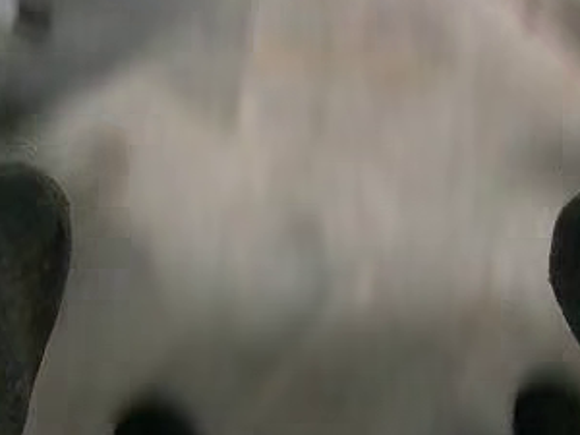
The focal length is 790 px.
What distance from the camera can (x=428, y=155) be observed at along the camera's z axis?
70.8 cm

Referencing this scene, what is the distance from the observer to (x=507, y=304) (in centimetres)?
70.0

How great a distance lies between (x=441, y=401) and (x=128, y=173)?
333 millimetres

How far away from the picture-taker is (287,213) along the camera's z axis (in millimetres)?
692

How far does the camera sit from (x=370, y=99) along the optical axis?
28.21 inches

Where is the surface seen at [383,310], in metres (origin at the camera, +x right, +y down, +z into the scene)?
(0.081, 0.080, 0.691)

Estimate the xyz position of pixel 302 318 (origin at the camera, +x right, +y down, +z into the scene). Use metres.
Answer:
(0.011, 0.086, 0.685)

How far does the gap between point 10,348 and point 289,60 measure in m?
0.663

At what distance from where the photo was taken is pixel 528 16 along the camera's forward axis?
737mm

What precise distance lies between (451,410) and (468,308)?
8.7cm

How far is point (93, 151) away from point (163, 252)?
4.39 inches

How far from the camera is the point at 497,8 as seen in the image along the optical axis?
741 mm

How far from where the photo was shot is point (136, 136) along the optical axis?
69.9 cm

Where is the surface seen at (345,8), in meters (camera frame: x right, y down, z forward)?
(0.053, -0.198, 0.736)

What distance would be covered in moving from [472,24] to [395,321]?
0.289 metres

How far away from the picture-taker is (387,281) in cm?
69.4

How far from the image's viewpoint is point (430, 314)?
2.278ft

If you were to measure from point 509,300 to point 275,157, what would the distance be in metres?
0.240
